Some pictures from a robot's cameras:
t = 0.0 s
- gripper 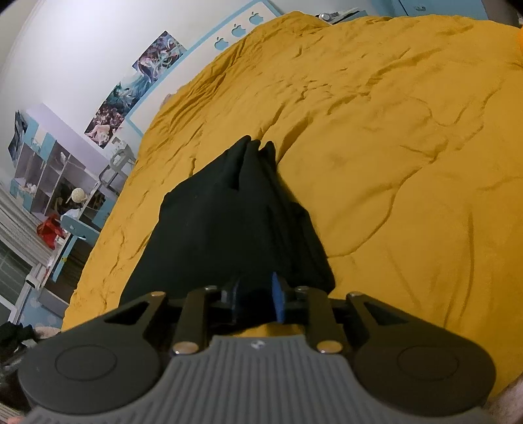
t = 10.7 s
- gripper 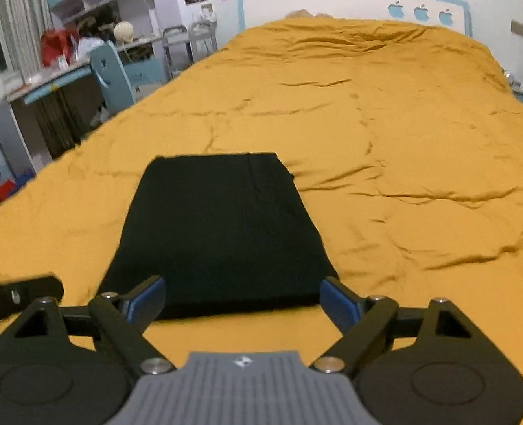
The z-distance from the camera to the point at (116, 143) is 0.682 metres.
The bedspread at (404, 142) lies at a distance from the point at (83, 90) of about 2.576 metres.
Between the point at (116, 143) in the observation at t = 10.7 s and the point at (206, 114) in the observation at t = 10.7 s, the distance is 0.265 metres.
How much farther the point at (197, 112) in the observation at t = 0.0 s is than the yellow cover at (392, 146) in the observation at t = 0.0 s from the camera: 1.224 metres.
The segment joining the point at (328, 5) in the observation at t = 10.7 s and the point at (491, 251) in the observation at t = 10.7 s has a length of 1.845 metres.
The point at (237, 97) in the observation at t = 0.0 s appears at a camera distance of 0.929 metres.
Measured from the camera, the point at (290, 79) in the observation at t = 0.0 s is 0.546 metres away.
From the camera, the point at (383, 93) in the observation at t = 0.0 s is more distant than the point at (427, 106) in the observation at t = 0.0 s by 0.066 metres.
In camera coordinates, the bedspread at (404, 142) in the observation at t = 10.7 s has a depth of 0.564 metres.
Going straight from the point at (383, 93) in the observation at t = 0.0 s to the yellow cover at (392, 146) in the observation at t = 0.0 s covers 0.113 metres.
